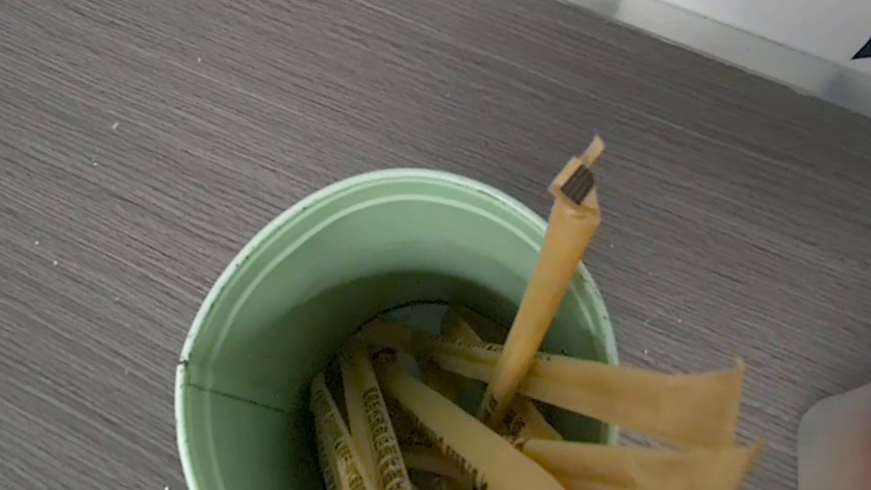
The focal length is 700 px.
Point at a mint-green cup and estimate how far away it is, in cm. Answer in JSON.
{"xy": [246, 361], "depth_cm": 19.0}
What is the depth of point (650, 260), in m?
0.335
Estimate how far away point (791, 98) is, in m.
0.356
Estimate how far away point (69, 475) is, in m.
0.318
